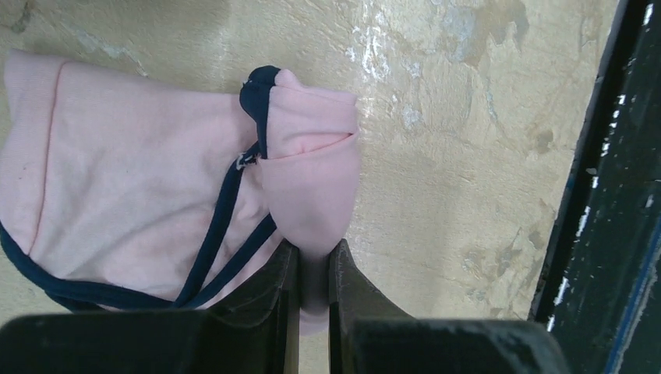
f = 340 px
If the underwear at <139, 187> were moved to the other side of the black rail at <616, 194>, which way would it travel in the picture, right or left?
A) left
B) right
B) right
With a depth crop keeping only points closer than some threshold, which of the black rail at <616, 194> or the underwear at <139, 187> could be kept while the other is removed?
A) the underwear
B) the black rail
A) the underwear
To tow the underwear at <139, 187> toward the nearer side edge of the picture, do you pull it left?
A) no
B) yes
B) yes
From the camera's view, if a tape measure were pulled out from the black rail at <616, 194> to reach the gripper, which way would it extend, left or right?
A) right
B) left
B) left
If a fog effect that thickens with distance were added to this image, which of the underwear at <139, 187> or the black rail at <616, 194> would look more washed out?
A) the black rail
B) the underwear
A) the black rail
